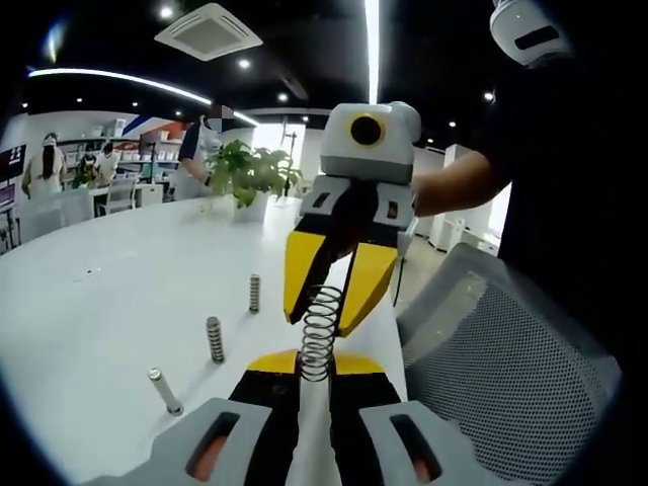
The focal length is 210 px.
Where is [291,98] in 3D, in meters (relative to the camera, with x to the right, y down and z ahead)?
(-0.653, -3.476, 3.895)

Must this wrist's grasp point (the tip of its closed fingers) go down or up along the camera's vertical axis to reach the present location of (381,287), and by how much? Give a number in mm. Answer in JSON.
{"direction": "up", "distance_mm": 42}

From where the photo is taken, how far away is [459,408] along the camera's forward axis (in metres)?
0.134

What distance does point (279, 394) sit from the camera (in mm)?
67

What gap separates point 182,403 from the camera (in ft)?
0.424

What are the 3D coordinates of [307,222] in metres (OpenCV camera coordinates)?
(-0.008, -0.018, 0.129)

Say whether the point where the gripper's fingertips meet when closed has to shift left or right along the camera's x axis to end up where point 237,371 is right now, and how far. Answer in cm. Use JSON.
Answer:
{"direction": "left", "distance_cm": 9.1}

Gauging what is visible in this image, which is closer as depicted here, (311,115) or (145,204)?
(145,204)

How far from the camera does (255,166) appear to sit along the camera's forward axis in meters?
0.757

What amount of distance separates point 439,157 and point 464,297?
581.5 cm

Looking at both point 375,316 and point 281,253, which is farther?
point 281,253

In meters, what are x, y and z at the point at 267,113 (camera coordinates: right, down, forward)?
(-1.332, -3.541, 4.520)

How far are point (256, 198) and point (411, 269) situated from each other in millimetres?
2732

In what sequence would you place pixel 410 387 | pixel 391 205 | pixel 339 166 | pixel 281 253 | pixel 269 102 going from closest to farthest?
1. pixel 391 205
2. pixel 339 166
3. pixel 410 387
4. pixel 281 253
5. pixel 269 102

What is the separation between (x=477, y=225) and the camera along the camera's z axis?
11.456ft

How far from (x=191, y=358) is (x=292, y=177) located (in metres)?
0.850

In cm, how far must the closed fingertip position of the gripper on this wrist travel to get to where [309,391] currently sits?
10.6

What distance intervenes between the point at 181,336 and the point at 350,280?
23.7 cm

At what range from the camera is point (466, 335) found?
0.675ft

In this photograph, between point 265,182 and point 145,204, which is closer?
point 265,182

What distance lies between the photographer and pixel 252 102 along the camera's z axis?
4099 mm

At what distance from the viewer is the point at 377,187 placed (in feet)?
0.531

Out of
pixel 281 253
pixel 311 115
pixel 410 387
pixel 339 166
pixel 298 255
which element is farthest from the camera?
pixel 311 115

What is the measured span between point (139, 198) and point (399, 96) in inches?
179.07

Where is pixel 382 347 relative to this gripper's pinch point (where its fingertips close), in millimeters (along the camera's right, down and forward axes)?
(80, 70, 144)

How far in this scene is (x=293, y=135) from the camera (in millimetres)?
2342

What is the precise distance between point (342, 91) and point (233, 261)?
14.478 ft
